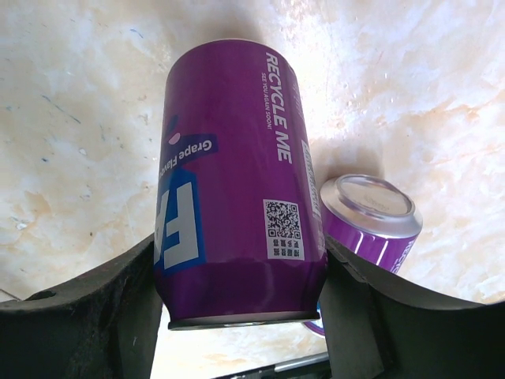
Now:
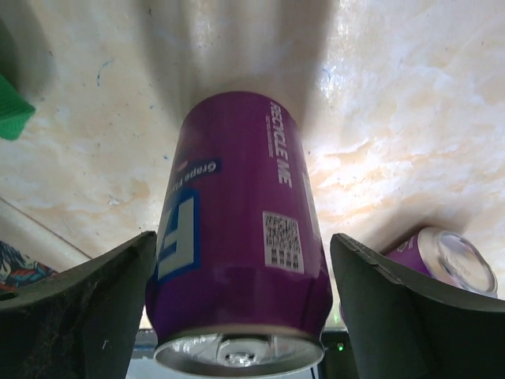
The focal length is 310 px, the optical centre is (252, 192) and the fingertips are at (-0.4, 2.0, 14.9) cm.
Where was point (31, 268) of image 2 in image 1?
out of view
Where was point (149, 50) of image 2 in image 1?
out of view
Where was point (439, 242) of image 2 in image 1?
[340, 185]
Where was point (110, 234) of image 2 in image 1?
[34, 268]
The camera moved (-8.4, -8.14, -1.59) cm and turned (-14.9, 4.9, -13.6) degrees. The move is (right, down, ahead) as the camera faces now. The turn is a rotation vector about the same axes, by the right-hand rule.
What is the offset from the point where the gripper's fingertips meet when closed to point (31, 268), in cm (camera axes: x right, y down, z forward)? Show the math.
Same point in image 1: out of view, so can't triangulate
Depth ≈ 24.0 cm
Right of the camera ≈ -17.3 cm
Down from the camera ≈ 6.0 cm
From the fingertips = (right, down, depth) - fingertips = (-17.3, 6.0, 24.0) - (-0.4, 2.0, 14.9) = (-16.9, 4.0, 9.1) cm
Between the fingers? no
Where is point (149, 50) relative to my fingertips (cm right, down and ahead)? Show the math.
Same point in image 1: out of view, so can't triangulate
Depth ≈ 13.9 cm
Right of the camera = (x - centre x) · depth / focal length = (149 - 252) · 13.9 / 310 = -4.6 cm
Down from the camera = (y - centre y) · depth / focal length = (50 - 192) · 13.9 / 310 = -6.4 cm
From the fingertips = (right, down, depth) - fingertips = (-4.6, -6.4, 13.9) - (-0.4, 2.0, 14.9) = (-4.2, -8.4, -1.0) cm
Between the fingers? no
